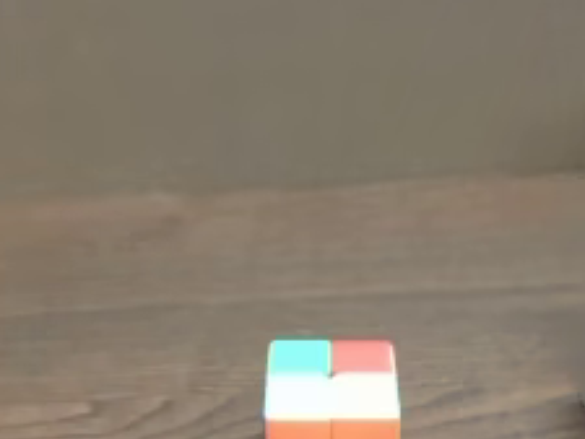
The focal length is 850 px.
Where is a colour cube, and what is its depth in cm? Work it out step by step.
Pixel: (331, 380)
Opposite edges: (266, 427), (399, 427)
Size in the image = 399 - 266 = 133 px
True size ≈ 4.8 cm
Distance from the camera = focal length * true size / size in the image = 850 * 4.8 / 133 = 30.7 cm
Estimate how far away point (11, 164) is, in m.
0.599
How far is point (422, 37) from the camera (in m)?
0.550
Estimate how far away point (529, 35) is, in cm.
54.7
